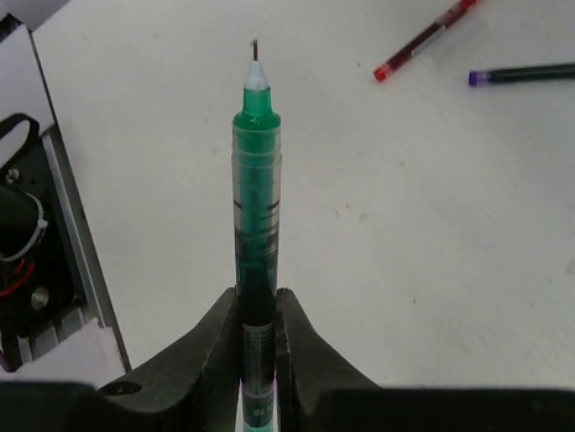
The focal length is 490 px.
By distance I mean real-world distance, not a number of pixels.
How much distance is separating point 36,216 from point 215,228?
17.5cm

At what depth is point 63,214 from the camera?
0.439 meters

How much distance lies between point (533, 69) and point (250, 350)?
28.2 centimetres

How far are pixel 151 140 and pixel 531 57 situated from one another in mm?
305

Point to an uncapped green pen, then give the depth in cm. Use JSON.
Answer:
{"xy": [256, 178], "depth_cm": 9.7}

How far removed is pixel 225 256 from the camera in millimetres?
359

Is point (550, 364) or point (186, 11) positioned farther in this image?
point (186, 11)

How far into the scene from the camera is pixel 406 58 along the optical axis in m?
0.358

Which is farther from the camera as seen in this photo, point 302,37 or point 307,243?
point 302,37

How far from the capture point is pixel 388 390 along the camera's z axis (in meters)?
0.034

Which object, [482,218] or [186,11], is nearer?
[482,218]

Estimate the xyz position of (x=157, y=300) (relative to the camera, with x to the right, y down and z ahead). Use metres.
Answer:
(-0.100, 0.065, 0.368)

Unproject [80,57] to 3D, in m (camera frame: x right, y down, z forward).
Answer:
(-0.224, -0.171, 0.531)

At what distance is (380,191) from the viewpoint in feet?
1.083

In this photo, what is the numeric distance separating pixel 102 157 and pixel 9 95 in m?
0.193

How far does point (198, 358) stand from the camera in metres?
0.089

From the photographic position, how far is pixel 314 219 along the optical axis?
34.2 centimetres

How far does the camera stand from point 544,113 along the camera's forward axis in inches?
12.06
